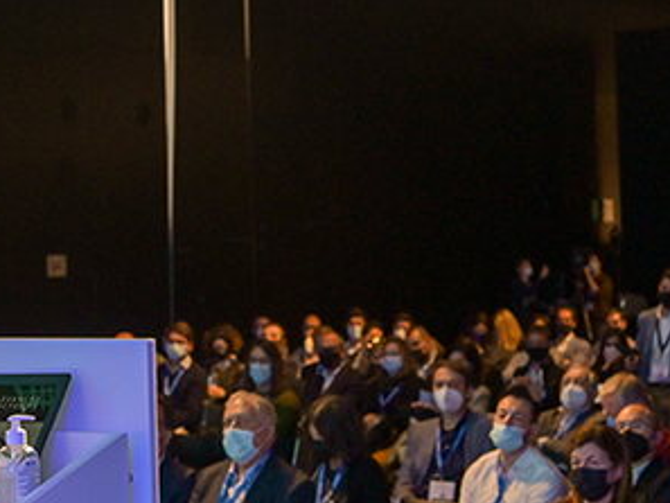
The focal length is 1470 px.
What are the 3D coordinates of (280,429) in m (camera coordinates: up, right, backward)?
(-1.07, -0.33, -8.79)

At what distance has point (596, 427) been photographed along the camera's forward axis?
15.8ft

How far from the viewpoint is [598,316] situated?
1638 cm

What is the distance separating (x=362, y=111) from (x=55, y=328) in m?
4.45

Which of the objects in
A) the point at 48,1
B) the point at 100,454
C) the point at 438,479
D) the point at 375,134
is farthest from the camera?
the point at 375,134

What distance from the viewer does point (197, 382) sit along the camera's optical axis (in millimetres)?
9389

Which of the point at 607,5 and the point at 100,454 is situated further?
the point at 607,5

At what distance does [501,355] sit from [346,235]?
3.41m

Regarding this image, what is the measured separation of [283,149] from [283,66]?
0.83 m

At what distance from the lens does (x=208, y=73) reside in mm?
13533

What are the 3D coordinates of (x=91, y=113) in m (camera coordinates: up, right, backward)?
(1.22, -2.16, -13.03)

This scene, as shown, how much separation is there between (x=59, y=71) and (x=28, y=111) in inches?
19.0

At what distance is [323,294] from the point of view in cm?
1524

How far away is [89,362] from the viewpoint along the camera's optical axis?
129 inches

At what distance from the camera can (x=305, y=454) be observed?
7.36 metres

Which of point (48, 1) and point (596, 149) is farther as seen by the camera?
point (596, 149)

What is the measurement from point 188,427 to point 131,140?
4602 millimetres

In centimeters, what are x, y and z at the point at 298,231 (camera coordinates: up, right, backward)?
(21, -37, -1506)

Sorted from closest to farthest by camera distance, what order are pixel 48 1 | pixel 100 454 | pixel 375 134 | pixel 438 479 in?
pixel 100 454, pixel 438 479, pixel 48 1, pixel 375 134

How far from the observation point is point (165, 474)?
6280 mm

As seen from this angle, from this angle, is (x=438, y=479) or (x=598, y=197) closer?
(x=438, y=479)

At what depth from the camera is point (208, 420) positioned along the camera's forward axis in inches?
364

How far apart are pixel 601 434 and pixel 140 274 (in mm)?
8947
